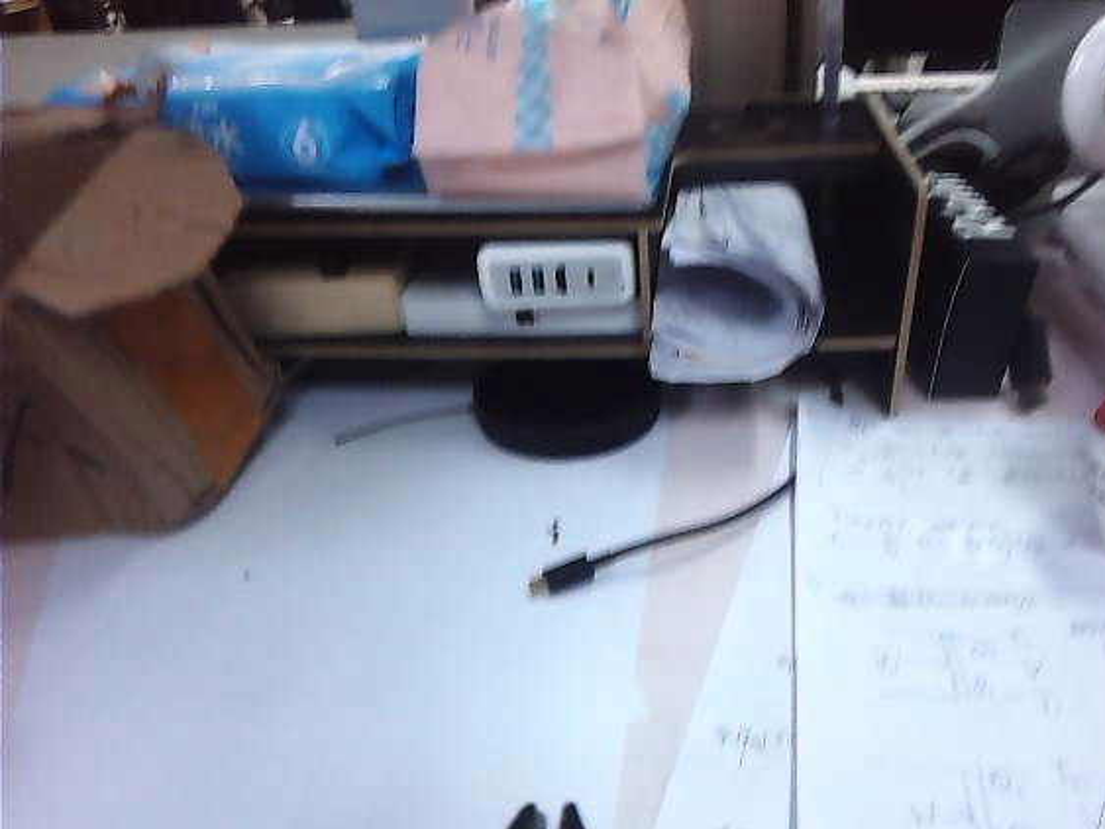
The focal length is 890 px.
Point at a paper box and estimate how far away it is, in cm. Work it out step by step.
Pixel: (138, 393)
Edge pixels: (138, 128), (138, 529)
Span in pixels = 529 - 128 = 401 px
Physical span ≈ 17.0 cm
Distance = focal length × physical span / span in pixels = 890 × 17.0 / 401 = 37.7 cm
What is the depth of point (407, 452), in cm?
45.6
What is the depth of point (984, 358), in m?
0.46
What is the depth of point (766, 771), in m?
0.29
